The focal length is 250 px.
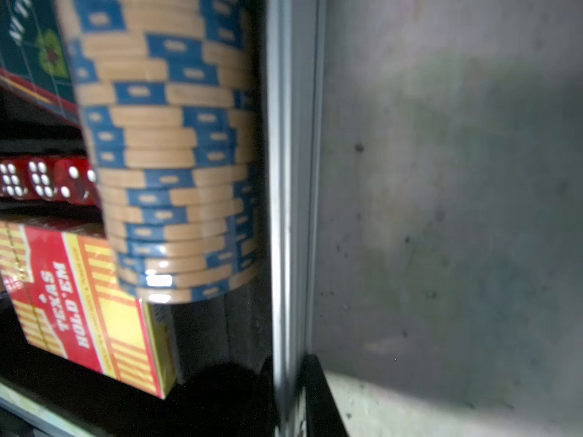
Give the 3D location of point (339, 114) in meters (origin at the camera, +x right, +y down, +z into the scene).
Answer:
(0.014, -0.029, 0.074)

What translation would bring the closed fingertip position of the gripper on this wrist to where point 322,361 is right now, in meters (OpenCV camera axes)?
(0.016, 0.003, 0.007)

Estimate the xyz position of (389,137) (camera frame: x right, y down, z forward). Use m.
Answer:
(0.028, -0.021, 0.072)

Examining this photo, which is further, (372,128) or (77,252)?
(77,252)

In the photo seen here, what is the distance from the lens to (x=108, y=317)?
0.098 m

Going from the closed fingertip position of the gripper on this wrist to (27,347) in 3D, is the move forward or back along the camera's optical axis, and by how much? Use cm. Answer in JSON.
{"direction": "forward", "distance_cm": 3.7}

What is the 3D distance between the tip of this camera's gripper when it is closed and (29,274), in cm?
11.6

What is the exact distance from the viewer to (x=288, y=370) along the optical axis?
0.072 m

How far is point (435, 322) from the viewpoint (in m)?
0.082

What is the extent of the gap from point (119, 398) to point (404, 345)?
13.4 cm

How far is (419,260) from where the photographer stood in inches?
3.08

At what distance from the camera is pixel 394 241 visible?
0.259ft

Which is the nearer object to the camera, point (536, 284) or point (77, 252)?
point (536, 284)

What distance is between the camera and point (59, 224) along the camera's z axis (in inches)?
3.81

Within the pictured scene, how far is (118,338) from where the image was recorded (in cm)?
10.0

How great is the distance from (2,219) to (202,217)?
4.27 inches

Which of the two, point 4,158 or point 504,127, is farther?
point 4,158

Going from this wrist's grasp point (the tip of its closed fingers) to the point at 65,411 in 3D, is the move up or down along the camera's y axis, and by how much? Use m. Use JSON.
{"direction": "down", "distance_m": 0.032}

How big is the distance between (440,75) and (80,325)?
158mm

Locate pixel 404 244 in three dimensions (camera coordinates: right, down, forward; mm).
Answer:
(35, 8, 78)

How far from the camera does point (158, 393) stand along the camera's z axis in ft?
0.340

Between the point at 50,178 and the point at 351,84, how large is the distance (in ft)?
0.364

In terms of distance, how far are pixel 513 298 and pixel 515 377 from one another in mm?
27

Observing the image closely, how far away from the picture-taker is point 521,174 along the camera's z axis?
0.213 ft

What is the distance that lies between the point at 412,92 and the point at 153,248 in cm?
7.7
